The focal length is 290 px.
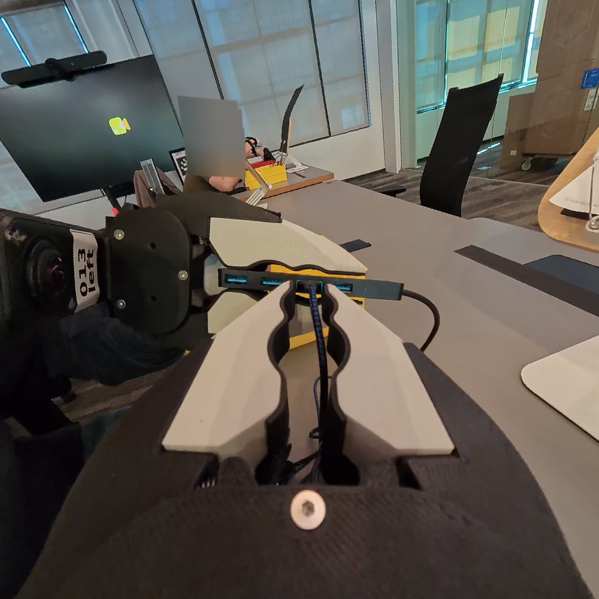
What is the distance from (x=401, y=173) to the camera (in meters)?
4.820

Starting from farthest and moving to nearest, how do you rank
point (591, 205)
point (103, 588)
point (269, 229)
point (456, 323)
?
point (456, 323)
point (591, 205)
point (269, 229)
point (103, 588)

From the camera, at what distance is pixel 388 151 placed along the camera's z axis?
4957 millimetres

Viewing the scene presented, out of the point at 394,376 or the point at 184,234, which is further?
the point at 184,234

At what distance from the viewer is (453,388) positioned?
0.076 m

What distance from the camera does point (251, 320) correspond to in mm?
105

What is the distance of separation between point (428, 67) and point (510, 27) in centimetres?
136.7

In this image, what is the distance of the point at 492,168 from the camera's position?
378.1cm

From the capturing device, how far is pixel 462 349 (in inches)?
14.98

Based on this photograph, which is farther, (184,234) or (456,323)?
(456,323)

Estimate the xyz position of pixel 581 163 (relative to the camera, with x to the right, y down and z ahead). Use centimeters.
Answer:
(27.4, -13.0, 27.7)

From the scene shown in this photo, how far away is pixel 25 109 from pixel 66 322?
3.942 metres

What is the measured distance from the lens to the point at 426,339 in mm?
415

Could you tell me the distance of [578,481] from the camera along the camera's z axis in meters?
0.226

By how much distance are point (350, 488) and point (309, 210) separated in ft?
4.333

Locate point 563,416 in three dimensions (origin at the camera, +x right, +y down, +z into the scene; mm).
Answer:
(266, 119, 273)

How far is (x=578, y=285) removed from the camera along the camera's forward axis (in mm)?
438

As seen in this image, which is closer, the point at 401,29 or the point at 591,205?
the point at 591,205

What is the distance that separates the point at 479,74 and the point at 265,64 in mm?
3361

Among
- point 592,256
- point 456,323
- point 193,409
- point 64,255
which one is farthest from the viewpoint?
point 592,256

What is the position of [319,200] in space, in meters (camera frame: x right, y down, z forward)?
(0.100, -0.473, 1.420)

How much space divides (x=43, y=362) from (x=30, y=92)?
12.815 feet

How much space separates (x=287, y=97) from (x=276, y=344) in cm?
534.2
